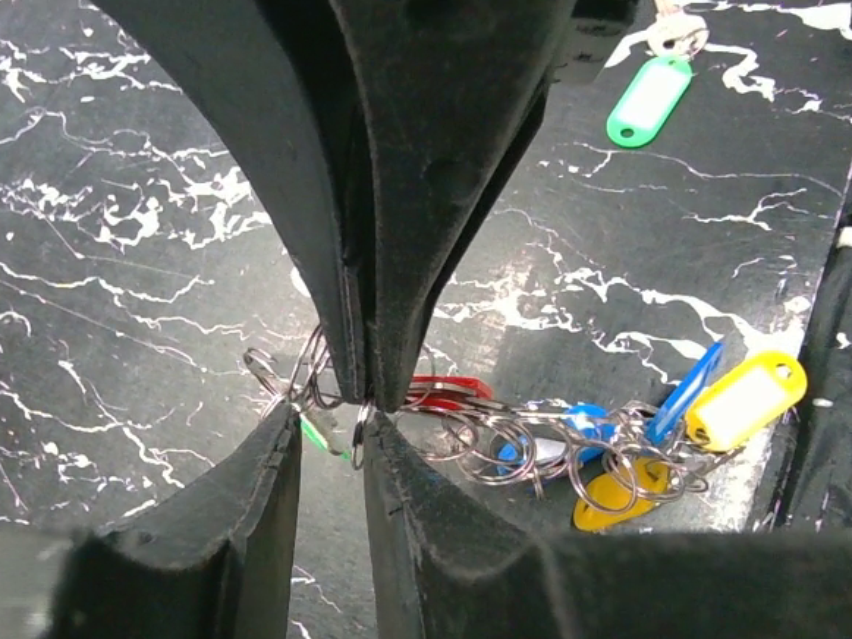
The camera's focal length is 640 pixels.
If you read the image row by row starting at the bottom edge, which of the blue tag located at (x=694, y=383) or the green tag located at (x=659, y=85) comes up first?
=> the blue tag
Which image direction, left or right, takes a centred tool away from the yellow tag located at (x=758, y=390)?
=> left
